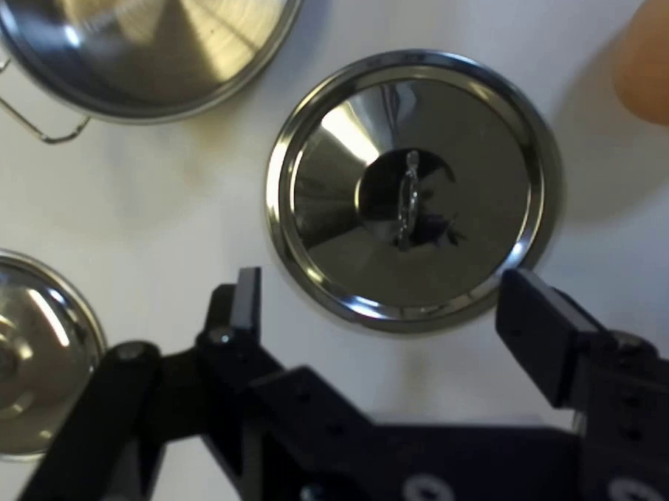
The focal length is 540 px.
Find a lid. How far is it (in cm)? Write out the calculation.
Location: (414, 182)
Edge pixels: (307, 292), (512, 87)
Size in pixels = sqrt((512 - 307)^2 + (292 - 87)^2) = 290 px
Real size ≈ 9.8 cm
Depth = focal length * real size / size in pixels = 540 * 9.8 / 290 = 18.2 cm
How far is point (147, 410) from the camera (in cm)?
9.9
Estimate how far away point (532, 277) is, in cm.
15.5
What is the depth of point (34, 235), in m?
0.214
